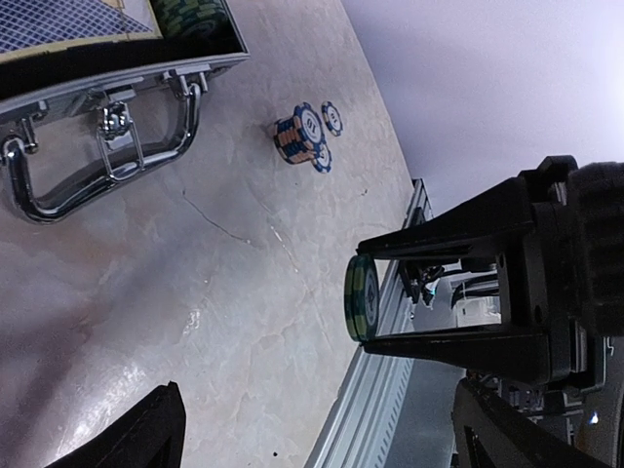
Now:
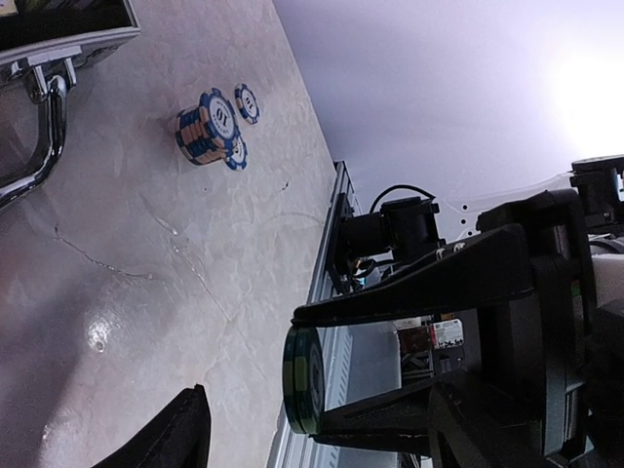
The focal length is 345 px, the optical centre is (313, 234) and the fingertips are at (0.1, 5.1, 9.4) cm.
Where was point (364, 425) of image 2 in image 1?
[404, 337]
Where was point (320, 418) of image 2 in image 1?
[371, 331]
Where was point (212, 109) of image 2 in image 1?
[303, 119]
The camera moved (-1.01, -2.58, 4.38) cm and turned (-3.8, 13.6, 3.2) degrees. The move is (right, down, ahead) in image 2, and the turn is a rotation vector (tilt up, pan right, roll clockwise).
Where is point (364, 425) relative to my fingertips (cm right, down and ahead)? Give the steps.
Match in image 1: (404, 337)
Lens distortion: too large to triangulate
Depth by eye ≈ 10.5 cm
Right of the camera ≈ 1.7 cm
Down from the camera ≈ 6.6 cm
From the fingertips = (right, down, depth) − fingertips = (1.7, 6.6, 10.5) − (0.1, 5.1, 9.4) = (1.6, 1.5, 1.1) cm
Between the fingers? no
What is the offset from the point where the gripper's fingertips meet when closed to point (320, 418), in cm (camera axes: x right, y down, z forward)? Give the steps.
Match in image 1: (371, 331)
Lens distortion: too large to triangulate
Depth by eye ≈ 10.5 cm
Right of the camera ≈ 0.2 cm
Down from the camera ≈ 6.2 cm
From the fingertips = (right, down, depth) − fingertips = (0.2, 6.2, 10.5) − (0.1, 5.1, 9.4) = (0.1, 1.1, 1.1) cm
Between the fingers? maybe
